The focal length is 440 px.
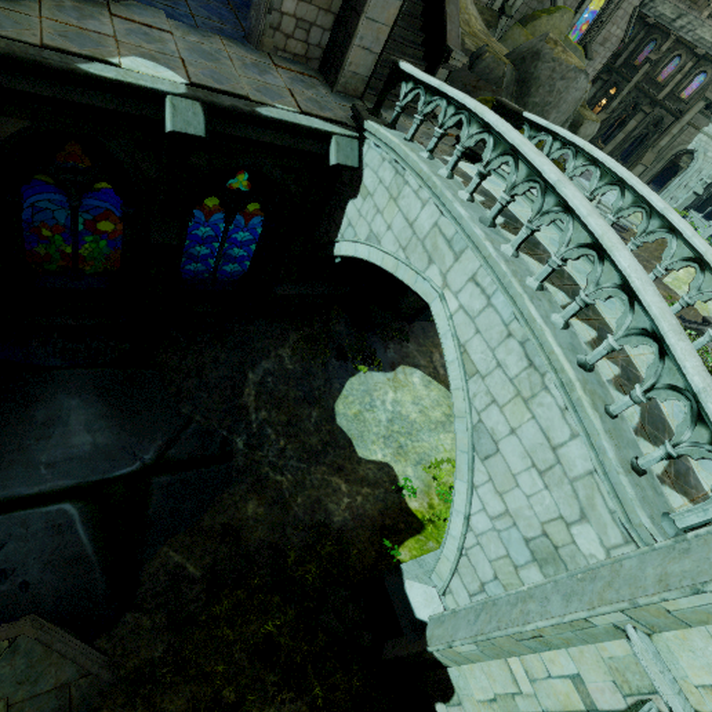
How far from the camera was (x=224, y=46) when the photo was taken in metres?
8.97

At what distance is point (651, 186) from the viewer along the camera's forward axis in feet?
128

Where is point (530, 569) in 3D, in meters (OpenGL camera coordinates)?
(2.53, -3.11, -6.64)

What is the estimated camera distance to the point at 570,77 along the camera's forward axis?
14023mm

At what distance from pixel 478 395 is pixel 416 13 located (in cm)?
1036

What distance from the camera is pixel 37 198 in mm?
18838

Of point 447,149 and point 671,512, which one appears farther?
point 447,149

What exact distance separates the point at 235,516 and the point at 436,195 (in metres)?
7.84

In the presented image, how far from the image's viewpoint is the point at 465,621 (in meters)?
7.08

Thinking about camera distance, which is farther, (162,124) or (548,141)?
(548,141)

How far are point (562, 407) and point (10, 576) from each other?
9535 mm

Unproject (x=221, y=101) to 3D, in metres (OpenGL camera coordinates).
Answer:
(-2.36, 4.45, -7.52)

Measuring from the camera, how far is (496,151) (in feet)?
22.7

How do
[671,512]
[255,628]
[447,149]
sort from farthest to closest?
[447,149]
[255,628]
[671,512]

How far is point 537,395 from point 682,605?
2704 mm

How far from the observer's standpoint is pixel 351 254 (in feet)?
32.6

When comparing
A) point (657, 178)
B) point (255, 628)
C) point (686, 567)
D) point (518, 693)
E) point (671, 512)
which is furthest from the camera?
point (657, 178)

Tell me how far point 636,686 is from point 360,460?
733 centimetres

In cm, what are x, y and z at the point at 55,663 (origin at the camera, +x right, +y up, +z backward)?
(-485, -494, -698)

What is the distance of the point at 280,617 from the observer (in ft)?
28.7

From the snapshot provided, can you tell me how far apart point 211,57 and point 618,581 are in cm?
1066

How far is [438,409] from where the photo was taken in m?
14.0

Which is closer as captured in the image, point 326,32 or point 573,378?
point 573,378
